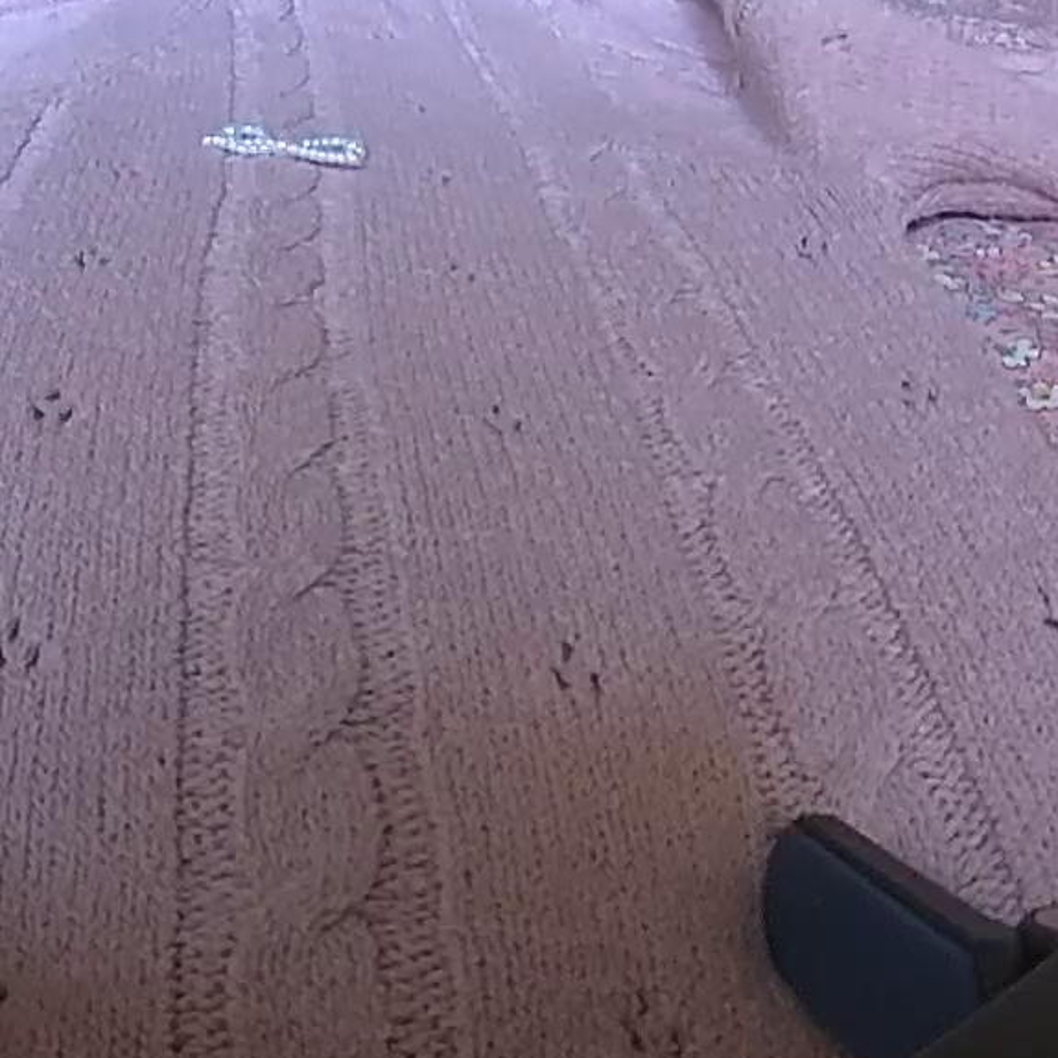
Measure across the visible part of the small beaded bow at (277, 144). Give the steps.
Physical span ≈ 3.5 cm
Opposite edges: (207, 135), (366, 156)
Apparent span = √((366 - 207)² + (156 - 135)²) = 160 px
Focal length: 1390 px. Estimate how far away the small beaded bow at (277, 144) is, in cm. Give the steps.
Depth = focal length · physical span / apparent span = 1390 · 3.5 / 160 = 30.4 cm
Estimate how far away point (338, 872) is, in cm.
13.3
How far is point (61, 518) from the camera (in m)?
0.178
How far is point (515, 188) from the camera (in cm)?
27.1
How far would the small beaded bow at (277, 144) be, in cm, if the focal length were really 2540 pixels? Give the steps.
Depth = focal length · physical span / apparent span = 2540 · 3.5 / 160 = 55.6 cm
